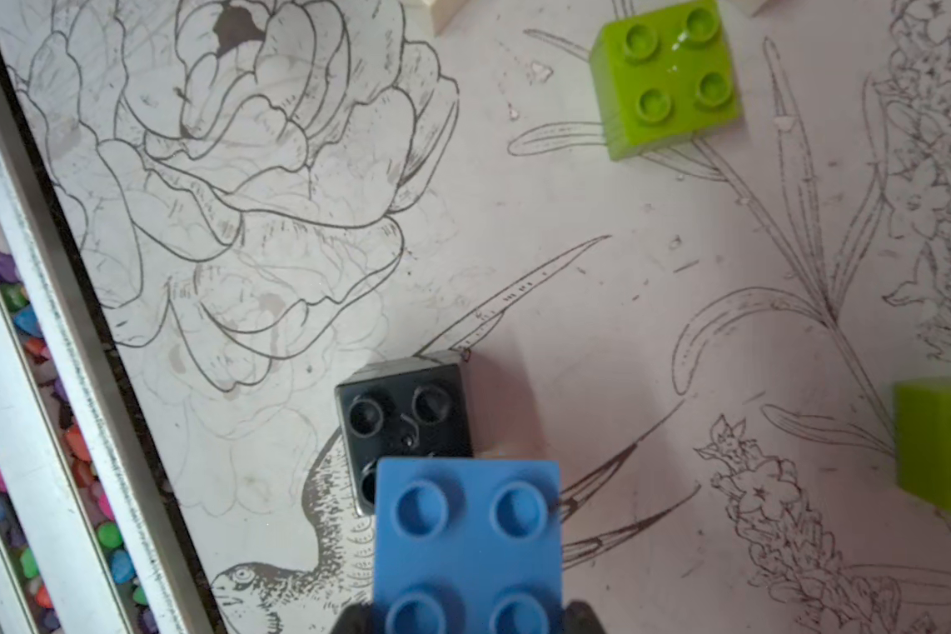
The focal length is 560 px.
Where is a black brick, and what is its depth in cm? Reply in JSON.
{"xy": [405, 403], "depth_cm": 13.8}
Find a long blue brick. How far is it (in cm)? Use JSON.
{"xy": [467, 609], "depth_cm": 8.9}
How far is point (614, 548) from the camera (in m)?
0.177
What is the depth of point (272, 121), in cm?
17.5
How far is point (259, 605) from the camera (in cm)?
18.1
